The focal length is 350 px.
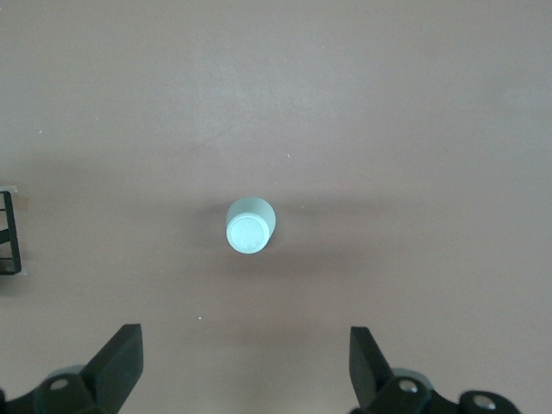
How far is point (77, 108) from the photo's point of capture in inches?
20.02

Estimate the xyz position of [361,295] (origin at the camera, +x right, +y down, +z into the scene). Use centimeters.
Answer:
(13.8, 14.3, 56.7)

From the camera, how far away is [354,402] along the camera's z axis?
599 mm

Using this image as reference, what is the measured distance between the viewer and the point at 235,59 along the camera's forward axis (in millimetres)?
500

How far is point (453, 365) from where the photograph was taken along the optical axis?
59.1 cm

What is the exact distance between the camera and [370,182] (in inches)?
21.06

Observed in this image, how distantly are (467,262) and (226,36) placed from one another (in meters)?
0.502

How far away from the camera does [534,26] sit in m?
0.498

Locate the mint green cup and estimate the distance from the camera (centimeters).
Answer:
[251,224], 45.9 centimeters

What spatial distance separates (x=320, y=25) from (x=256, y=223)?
29.3 cm

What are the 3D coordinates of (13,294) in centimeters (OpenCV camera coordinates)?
(-42.1, 14.1, 55.7)

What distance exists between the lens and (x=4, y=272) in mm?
539

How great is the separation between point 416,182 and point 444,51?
0.191 metres

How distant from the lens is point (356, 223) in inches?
21.50

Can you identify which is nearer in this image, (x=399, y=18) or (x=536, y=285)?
(x=399, y=18)

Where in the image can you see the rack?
[7, 233]

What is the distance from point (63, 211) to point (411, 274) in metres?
0.551

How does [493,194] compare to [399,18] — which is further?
[493,194]
